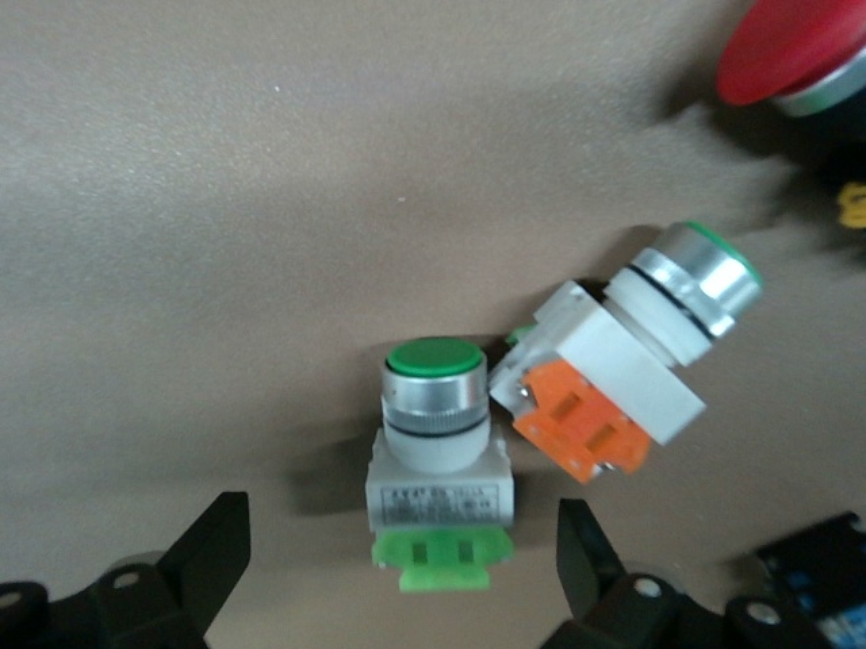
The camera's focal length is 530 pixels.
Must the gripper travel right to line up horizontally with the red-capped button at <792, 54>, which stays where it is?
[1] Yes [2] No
[1] Yes
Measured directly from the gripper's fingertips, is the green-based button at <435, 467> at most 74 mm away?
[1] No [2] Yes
[2] Yes
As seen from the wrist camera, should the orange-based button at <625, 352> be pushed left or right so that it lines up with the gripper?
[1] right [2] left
[2] left
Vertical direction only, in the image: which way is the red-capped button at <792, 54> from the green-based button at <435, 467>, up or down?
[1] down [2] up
[2] up
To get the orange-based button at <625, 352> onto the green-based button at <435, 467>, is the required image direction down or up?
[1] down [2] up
[1] down
